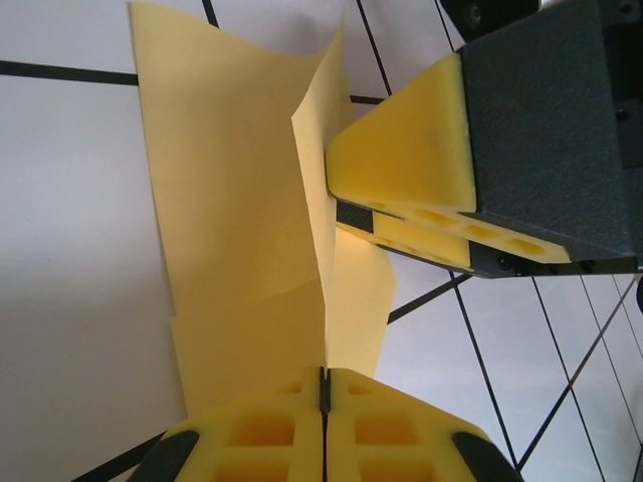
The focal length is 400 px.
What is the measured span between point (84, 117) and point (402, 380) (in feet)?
0.472

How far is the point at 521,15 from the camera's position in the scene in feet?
0.451

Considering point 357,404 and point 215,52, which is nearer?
point 357,404

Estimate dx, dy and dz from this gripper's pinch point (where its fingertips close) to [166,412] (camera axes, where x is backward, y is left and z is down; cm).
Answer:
(-0.8, 4.1, 0.9)

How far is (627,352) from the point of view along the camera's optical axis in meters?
0.374

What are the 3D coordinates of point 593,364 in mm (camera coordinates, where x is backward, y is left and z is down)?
(-309, -215, 95)

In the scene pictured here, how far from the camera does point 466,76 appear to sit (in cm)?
8.4

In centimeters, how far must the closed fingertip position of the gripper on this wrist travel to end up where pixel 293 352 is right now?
3.5

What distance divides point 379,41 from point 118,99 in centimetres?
15.5

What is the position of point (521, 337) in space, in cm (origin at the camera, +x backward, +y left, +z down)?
(-24.0, -12.3, 5.7)

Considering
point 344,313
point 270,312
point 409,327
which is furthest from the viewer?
point 409,327

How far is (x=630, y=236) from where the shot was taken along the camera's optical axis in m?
0.082

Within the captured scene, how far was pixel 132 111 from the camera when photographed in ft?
0.379

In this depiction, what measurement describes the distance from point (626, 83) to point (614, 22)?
0.047ft

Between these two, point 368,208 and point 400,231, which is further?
point 400,231

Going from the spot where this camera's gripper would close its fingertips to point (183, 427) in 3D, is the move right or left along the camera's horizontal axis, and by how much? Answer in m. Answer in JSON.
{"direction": "left", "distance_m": 0.024}

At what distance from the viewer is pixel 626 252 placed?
8.2cm

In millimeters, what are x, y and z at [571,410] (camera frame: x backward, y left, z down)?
(-261, -167, 111)

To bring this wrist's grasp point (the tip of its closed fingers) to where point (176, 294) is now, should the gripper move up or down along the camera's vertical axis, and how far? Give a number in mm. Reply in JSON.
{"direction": "up", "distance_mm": 20}

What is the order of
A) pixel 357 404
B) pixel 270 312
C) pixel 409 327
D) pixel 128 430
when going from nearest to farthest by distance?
pixel 357 404 < pixel 128 430 < pixel 270 312 < pixel 409 327

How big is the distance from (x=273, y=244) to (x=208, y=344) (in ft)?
0.132

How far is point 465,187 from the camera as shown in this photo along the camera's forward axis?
0.084 m

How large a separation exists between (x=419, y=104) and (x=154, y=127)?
0.257 feet

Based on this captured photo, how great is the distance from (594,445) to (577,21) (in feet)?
0.968

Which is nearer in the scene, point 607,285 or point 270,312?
point 270,312

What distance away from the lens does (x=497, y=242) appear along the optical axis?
10.4 centimetres

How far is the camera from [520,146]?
0.083 m
